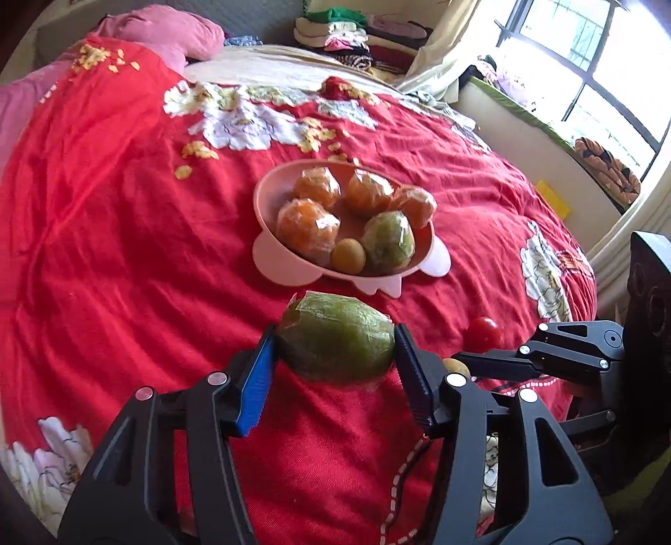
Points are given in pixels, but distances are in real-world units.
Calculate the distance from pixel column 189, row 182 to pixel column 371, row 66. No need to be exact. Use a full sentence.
The estimated distance from pixel column 371, row 66 to pixel column 189, row 182 is 1.73 metres.
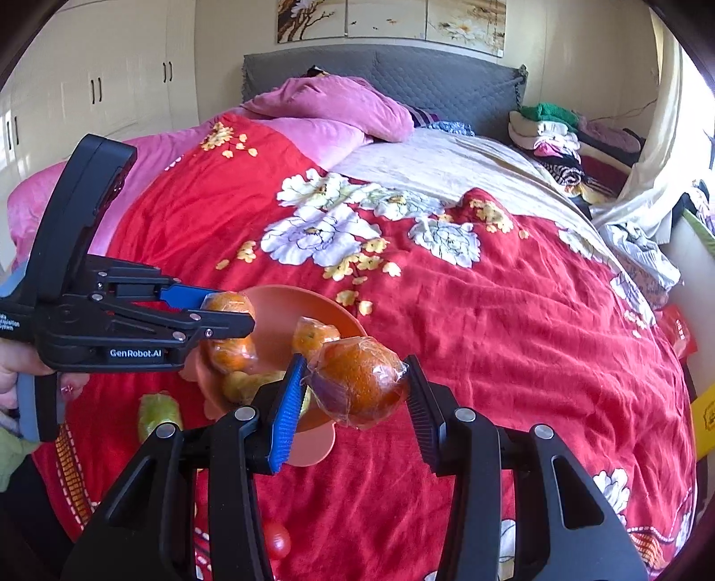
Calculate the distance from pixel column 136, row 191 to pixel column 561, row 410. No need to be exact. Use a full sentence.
The estimated distance from pixel column 561, row 410 to pixel column 136, row 191 is 0.59 metres.
